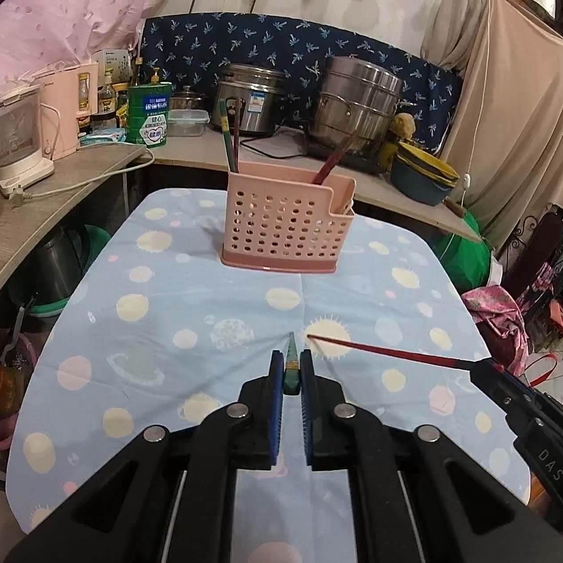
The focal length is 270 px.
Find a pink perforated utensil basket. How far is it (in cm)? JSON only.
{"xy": [290, 224], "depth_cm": 36.4}
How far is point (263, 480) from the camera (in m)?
0.204
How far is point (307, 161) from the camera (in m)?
0.764
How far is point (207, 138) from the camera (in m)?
0.743
